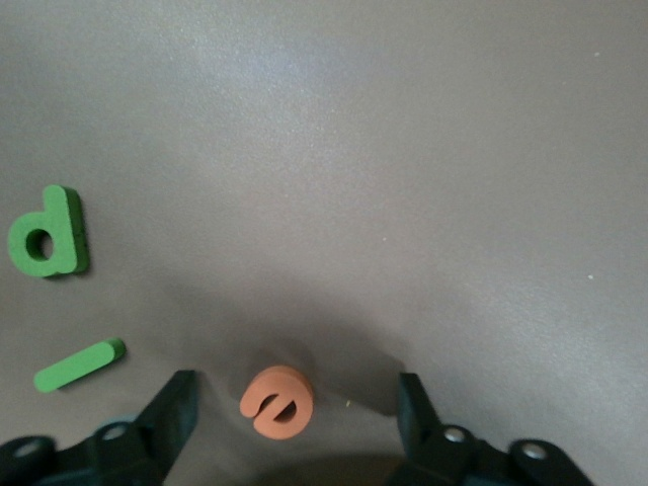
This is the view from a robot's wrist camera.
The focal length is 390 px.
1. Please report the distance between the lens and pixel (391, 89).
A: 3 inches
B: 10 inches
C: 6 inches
C
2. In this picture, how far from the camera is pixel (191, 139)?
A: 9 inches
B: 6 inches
B
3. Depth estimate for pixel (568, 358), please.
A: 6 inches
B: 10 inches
A
